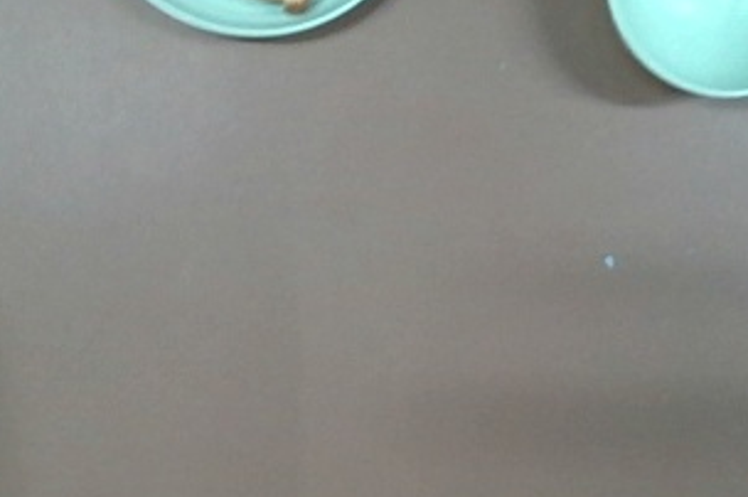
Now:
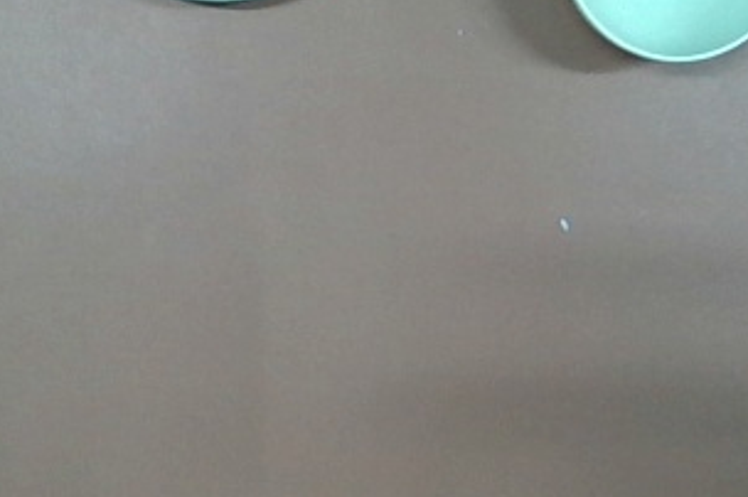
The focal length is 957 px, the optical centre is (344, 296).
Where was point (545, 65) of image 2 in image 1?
[590, 99]
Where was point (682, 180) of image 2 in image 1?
[733, 217]
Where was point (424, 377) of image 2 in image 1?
[464, 417]
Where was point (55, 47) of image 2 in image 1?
[93, 83]
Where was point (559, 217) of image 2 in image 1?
[605, 254]
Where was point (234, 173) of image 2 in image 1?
[272, 209]
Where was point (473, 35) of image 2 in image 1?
[516, 69]
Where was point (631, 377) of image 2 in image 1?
[679, 419]
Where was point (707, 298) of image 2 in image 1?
out of view
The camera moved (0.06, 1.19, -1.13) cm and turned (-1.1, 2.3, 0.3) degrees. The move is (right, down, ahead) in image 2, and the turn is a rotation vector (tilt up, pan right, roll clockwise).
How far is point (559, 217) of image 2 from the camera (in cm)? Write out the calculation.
Same point in image 1: (605, 254)
Lens distortion: small
With the camera's turn undone = (605, 254) rotated by (1.1, -2.3, -0.3) degrees = (564, 235)
Parallax in y = 235 - 217 = 18 px
Pixels from centre = 235 - 296 = -61 px
Depth = (focal length * move down - pixels from centre * move ahead) / parallax = (957 * 1.19 - (-61) * (-1.13)) / 18 = (1138.83 - 68.93) / 18 = 1069.9 / 18 = 59.4 cm
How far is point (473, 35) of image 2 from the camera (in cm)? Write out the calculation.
Same point in image 1: (516, 69)
Lens distortion: small
With the camera's turn undone = (516, 69) rotated by (1.1, -2.3, -0.3) degrees = (476, 50)
Parallax in y = 50 - 35 = 15 px
Pixels from centre = 50 - 296 = -246 px
Depth = (focal length * move down - pixels from centre * move ahead) / parallax = (957 * 1.19 - (-246) * (-1.13)) / 15 = (1138.83 - 277.98) / 15 = 860.85 / 15 = 57.4 cm
